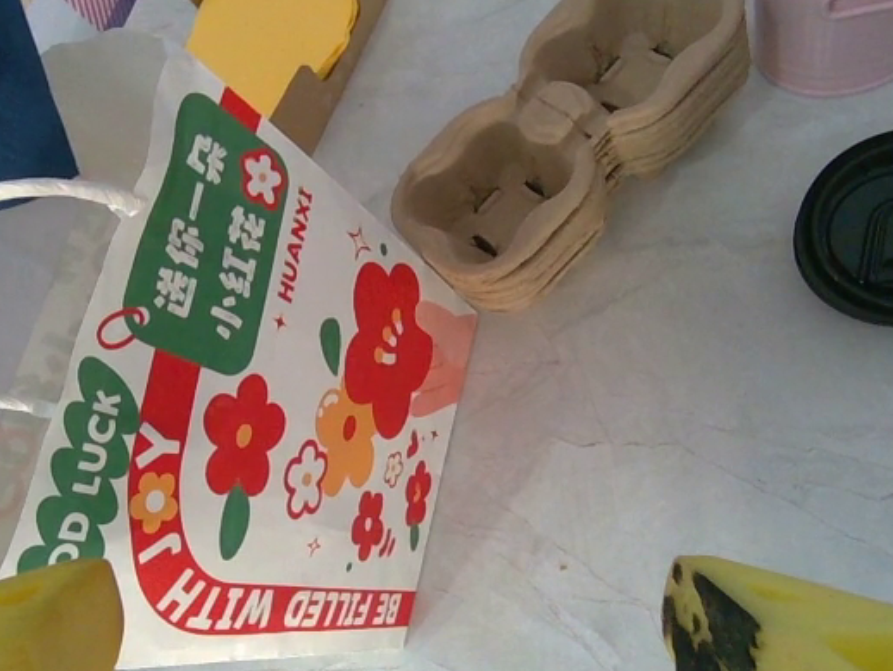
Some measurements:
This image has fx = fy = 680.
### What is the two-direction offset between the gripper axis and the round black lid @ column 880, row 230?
0.240 meters to the right, 0.025 meters down

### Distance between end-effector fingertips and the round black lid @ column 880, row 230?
0.346 meters

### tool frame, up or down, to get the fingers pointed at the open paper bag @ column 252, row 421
down

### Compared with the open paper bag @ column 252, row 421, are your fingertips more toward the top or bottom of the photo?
bottom

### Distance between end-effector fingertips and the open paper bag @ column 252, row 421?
0.173 meters

